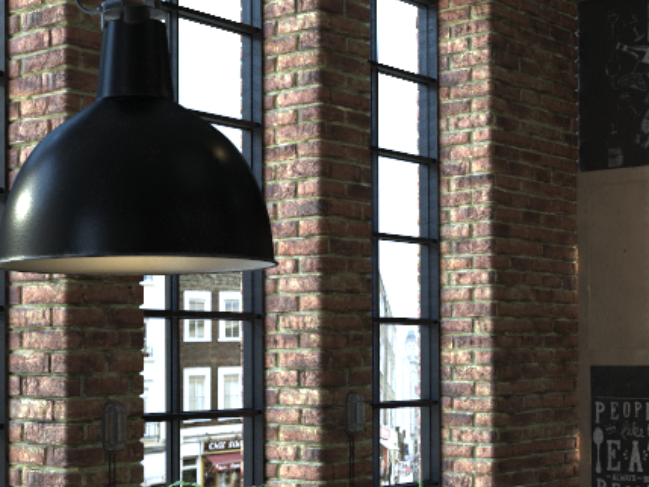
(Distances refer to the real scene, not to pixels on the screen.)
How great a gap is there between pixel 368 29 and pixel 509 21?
43.6 inches

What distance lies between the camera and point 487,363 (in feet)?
18.5

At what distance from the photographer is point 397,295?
18.3 ft

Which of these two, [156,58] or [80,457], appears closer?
[156,58]

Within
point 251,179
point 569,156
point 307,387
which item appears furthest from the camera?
point 569,156

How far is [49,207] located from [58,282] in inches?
58.3

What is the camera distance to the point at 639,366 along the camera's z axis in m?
6.10

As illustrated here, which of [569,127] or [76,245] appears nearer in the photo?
[76,245]

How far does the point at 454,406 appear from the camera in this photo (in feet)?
18.7

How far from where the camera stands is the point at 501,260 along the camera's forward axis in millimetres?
5704

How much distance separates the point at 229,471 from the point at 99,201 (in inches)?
101

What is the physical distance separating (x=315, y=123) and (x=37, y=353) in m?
1.45

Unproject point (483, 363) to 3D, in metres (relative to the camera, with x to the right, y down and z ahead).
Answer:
(0.65, 0.50, 5.65)

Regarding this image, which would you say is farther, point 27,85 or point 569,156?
point 569,156

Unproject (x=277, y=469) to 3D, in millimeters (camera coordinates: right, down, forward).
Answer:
(-164, 799, 4700)

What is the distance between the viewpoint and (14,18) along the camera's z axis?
12.6 feet

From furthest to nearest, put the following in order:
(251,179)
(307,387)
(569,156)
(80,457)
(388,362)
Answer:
(569,156) → (388,362) → (307,387) → (80,457) → (251,179)

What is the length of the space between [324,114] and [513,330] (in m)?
1.55

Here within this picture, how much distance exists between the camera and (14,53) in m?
3.83

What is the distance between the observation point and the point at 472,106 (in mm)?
5765

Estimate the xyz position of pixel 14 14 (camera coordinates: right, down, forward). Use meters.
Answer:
(-0.91, -0.67, 3.85)

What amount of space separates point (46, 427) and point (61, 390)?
0.39 ft

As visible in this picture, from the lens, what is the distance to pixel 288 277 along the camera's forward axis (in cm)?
472
